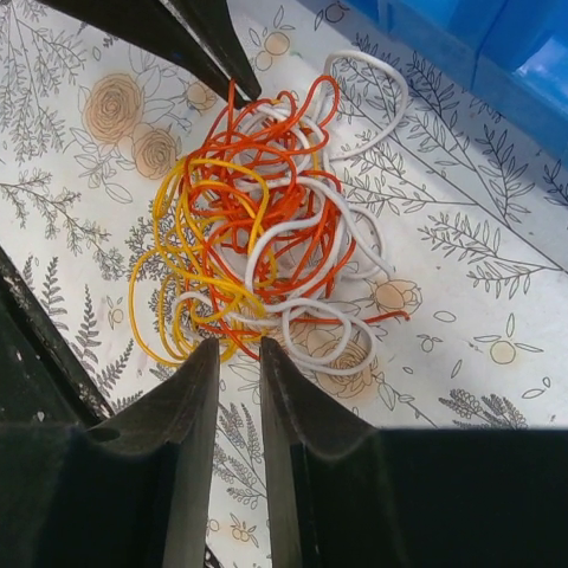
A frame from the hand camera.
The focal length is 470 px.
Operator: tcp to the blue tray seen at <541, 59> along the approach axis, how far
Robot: It's 0.055 meters.
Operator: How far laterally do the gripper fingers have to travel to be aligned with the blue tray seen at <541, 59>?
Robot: Roughly 0.087 meters right.
